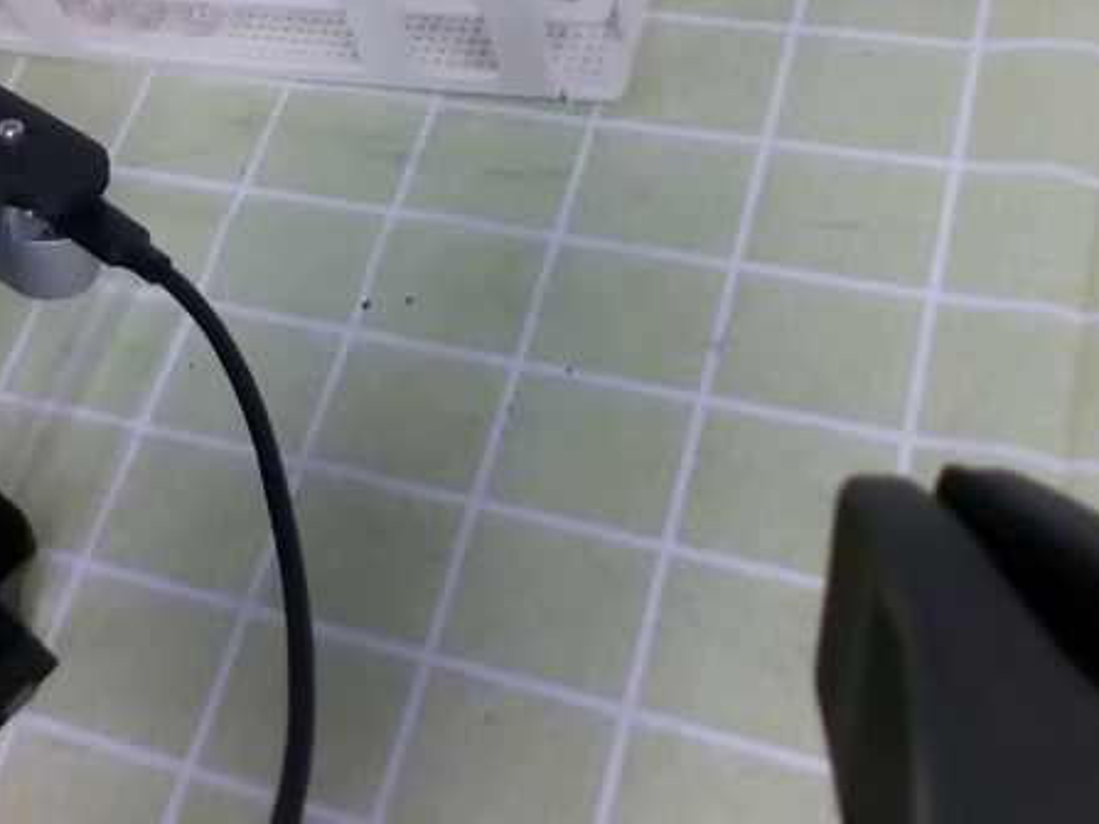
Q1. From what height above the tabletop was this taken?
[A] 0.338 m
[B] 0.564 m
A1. [A]

